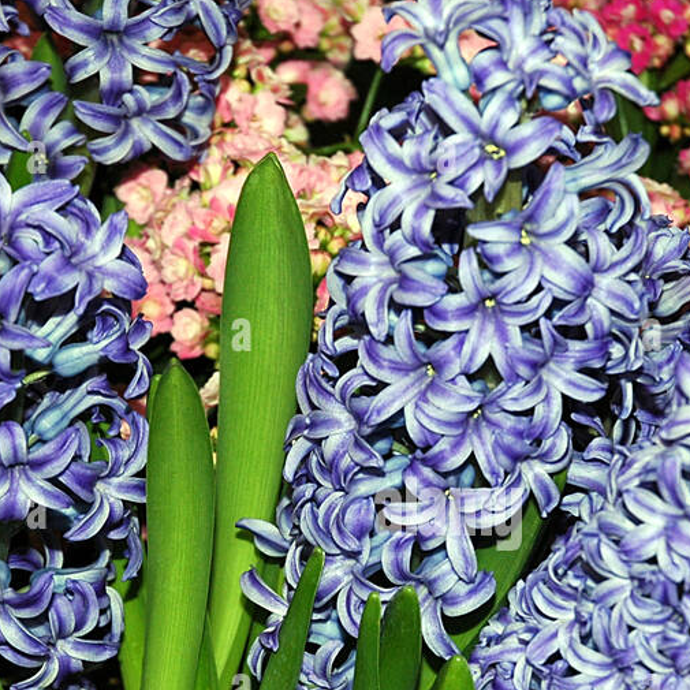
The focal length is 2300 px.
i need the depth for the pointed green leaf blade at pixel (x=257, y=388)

52.8 cm.

